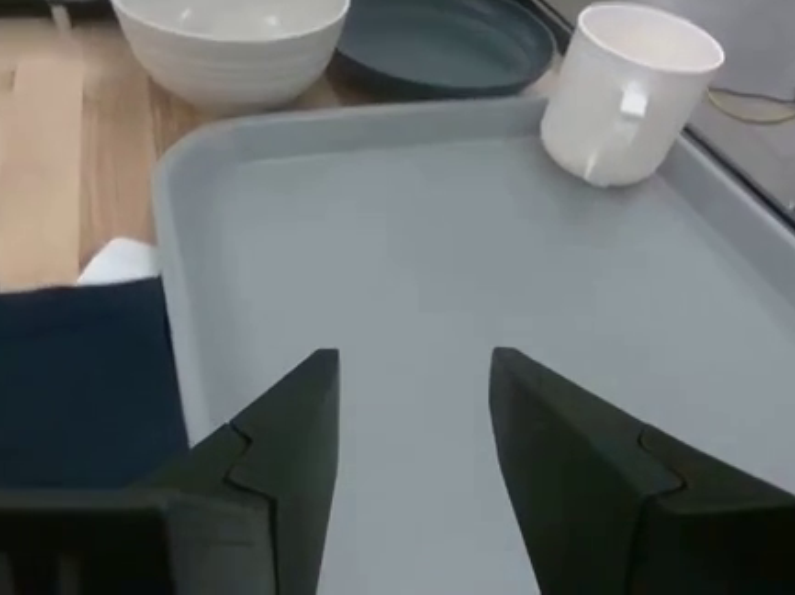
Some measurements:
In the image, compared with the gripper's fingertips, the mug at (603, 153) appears higher.
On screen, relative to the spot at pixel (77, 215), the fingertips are lower.
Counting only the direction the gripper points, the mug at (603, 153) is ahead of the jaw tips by 10.9 inches.
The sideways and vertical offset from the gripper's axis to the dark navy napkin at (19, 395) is 5.7 inches to the left and 2.9 inches down.
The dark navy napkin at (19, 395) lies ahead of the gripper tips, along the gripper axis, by 4.2 inches.
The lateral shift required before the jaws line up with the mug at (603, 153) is 5.5 inches to the right.
